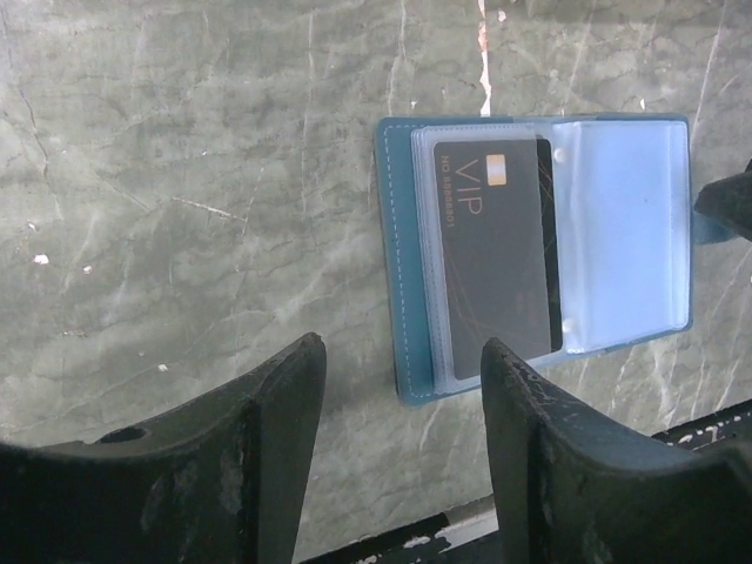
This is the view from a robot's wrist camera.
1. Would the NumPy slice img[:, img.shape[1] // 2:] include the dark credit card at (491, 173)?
yes
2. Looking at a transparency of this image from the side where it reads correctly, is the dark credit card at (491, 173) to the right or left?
right
